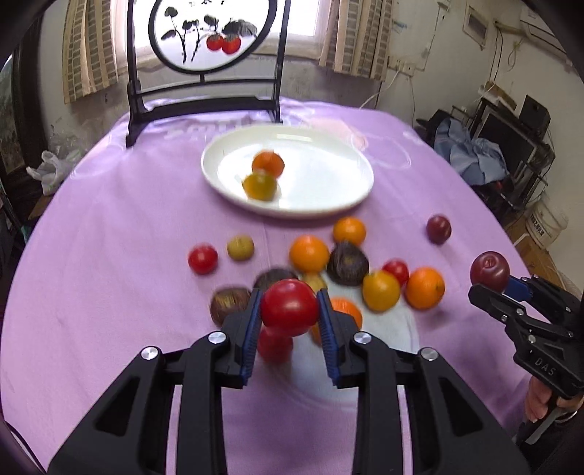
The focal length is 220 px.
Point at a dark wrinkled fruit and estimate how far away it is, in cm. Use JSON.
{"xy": [347, 268], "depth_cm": 21.4}
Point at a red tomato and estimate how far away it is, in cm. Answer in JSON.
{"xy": [288, 307], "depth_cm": 10.1}
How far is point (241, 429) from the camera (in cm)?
12.5
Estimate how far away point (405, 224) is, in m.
0.298
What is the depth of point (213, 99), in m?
0.423
